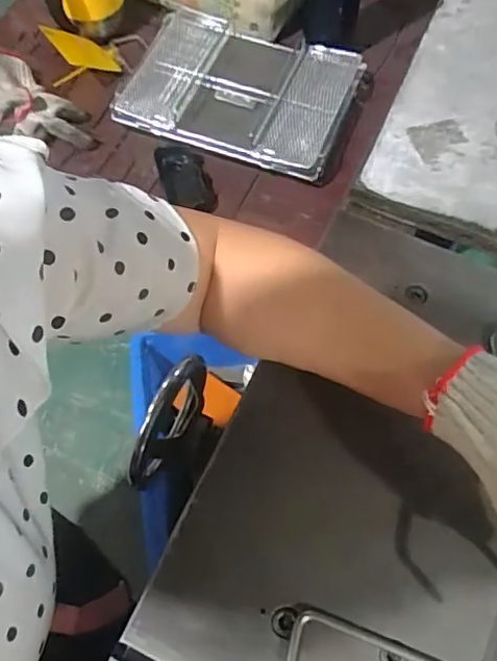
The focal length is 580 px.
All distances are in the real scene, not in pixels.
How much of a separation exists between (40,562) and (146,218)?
0.699ft

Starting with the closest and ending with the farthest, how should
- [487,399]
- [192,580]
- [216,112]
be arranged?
[487,399], [192,580], [216,112]

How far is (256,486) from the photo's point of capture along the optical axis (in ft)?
1.177

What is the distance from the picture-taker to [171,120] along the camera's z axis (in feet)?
2.713

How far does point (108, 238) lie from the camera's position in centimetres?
32.3

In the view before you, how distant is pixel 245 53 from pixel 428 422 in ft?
2.660

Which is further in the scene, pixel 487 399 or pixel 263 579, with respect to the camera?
pixel 263 579

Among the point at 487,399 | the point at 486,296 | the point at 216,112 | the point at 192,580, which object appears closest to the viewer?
the point at 487,399

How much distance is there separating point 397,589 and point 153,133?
71.6 centimetres

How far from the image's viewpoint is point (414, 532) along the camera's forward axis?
1.163ft

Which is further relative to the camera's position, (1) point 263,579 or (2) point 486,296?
(2) point 486,296

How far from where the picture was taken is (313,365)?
1.213 feet

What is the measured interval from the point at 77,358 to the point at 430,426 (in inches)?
43.76

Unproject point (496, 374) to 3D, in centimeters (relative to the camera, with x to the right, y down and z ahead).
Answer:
(12.7, 2.4, 30.3)

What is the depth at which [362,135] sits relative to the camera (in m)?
0.885

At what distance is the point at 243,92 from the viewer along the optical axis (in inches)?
34.67

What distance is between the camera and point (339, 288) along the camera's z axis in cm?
35.1

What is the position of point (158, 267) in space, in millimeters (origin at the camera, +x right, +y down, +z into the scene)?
(-54, -37, 353)

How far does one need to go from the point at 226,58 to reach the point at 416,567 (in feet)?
2.801

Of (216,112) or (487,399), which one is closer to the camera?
(487,399)

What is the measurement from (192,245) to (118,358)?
980 millimetres

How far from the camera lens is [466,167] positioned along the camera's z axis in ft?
1.679

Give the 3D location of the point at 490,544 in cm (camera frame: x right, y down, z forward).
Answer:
(15.1, 13.5, 35.6)
